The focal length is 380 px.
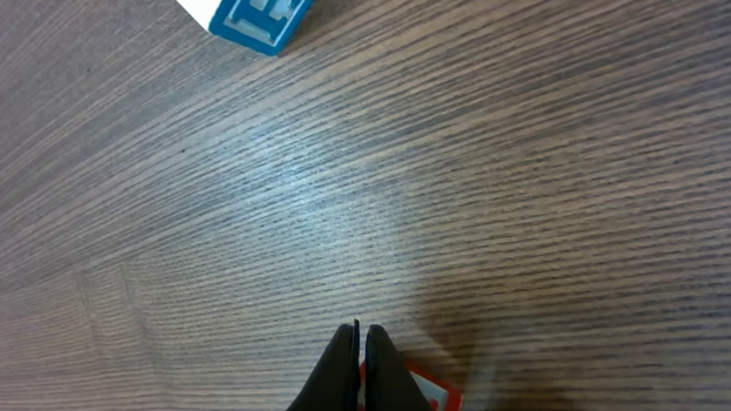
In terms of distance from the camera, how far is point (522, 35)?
0.093 metres

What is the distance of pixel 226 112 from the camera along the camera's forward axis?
13.1 centimetres

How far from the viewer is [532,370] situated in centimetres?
10.2

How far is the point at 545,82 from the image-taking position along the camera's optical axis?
9.2cm

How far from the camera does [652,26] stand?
83 millimetres

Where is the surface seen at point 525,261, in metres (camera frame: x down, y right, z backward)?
(0.015, 0.042, -0.100)

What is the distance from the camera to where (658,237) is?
0.287 feet

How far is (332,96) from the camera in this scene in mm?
115

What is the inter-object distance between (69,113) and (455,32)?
16.8 centimetres

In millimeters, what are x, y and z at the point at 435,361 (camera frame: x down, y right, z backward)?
(46, 21, -113)

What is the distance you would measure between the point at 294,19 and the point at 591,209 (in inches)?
3.81

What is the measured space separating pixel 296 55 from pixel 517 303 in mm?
97

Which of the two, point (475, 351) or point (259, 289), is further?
point (259, 289)

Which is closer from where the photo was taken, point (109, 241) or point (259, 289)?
point (259, 289)

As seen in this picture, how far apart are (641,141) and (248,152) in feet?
0.366

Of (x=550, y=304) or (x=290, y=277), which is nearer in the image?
(x=550, y=304)

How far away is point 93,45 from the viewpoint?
6.06 inches

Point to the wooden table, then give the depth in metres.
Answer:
(554, 134), 0.093 metres
